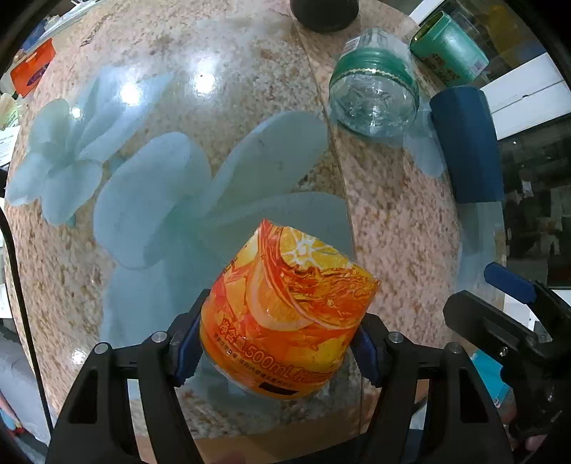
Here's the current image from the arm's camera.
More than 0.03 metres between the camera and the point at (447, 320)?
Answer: Yes
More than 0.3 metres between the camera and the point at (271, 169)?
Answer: No
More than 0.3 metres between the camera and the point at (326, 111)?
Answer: No
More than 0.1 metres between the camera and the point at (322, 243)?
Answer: No
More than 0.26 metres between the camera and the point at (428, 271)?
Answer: No
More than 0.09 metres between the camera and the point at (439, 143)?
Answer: Yes
